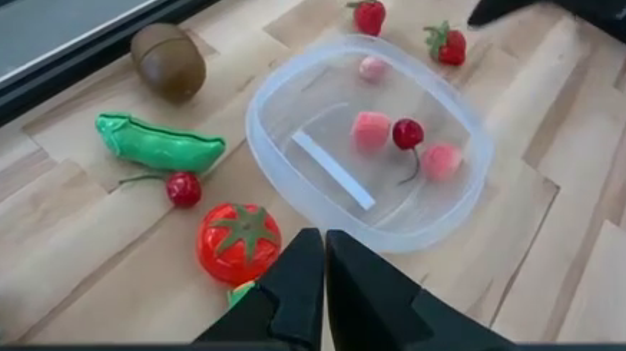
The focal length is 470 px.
**Question:** If the gripper ignored the item closer to the image's bottom edge, which of the tomato at (238, 244) or the green pea pod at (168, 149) would it pick?
[A] the tomato
[B] the green pea pod
**Answer:** [B] the green pea pod

**Question:** If someone wants to set a spoon beside the green pea pod on the side opposite the gripper, which side, right or left, in the camera's view should they use?
[A] left
[B] right
**Answer:** [A] left

**Question:** After giving the photo a quarter turn to the right, is the gripper below or above the green pea pod?
[A] above
[B] below
**Answer:** [B] below

